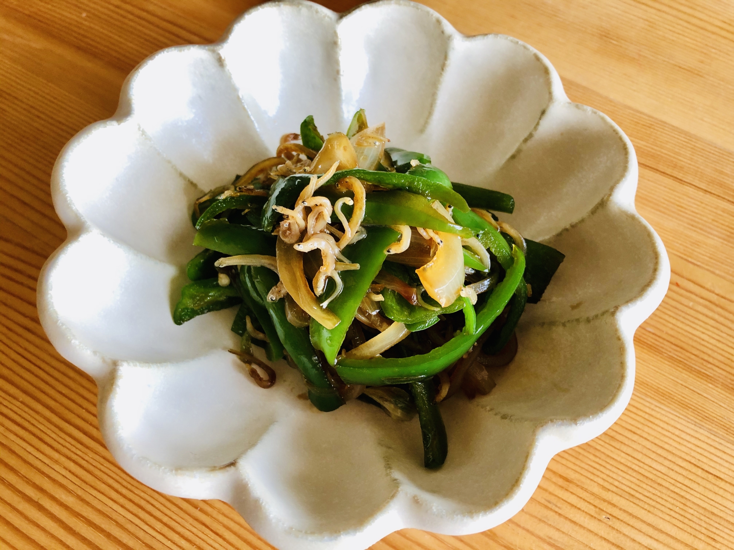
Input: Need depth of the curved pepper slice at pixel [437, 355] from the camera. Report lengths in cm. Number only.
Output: 15.8
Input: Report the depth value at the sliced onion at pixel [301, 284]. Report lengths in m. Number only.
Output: 0.153
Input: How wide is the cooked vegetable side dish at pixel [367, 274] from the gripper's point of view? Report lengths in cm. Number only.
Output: 9.2
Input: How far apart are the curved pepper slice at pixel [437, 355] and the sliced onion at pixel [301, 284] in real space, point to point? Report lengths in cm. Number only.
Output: 4.0
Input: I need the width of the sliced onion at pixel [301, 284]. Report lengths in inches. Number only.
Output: 0.2
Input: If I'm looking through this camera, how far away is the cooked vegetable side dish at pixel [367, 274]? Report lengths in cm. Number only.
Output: 15.2
